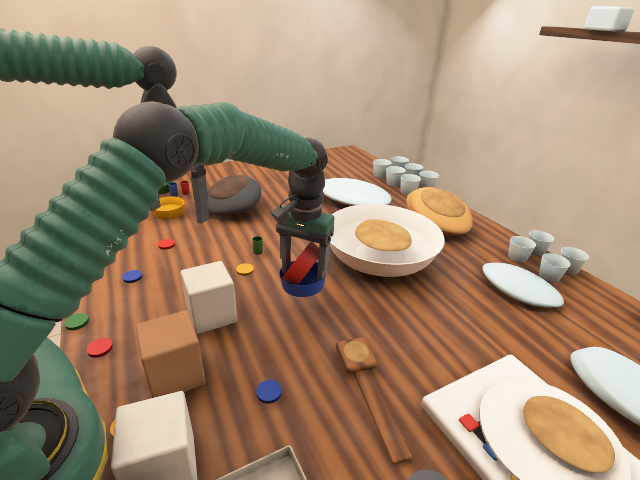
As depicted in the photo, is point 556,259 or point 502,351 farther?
point 556,259

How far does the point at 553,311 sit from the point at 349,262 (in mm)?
493

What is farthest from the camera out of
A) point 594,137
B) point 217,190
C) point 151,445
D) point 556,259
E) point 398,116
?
point 398,116

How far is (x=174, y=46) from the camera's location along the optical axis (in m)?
2.103

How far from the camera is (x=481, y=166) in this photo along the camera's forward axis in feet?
9.206

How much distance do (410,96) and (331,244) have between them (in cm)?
240.4

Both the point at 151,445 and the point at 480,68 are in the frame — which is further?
the point at 480,68

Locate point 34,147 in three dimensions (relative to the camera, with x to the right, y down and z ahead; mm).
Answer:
(-1495, -484, 2024)

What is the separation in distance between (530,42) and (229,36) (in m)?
1.774

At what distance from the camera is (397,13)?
2620 mm

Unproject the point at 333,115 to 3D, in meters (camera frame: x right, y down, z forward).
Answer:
(0.096, -0.889, 2.761)

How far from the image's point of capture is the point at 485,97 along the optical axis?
265.5cm

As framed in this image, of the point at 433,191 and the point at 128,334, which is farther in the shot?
the point at 433,191

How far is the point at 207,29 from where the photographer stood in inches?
84.18

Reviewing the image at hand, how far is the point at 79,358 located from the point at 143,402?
0.954 feet

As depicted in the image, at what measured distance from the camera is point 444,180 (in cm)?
315.8

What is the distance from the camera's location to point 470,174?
2.910 metres

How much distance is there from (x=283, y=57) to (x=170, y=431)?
2.349 metres

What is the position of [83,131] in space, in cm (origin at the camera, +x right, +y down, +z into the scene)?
(-128.0, -58.7, 209.3)

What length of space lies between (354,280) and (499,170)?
2.134 m

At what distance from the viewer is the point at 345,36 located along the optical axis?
8.287ft

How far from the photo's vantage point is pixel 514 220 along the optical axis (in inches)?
104.68

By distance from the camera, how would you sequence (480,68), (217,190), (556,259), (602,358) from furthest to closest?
(480,68)
(217,190)
(556,259)
(602,358)
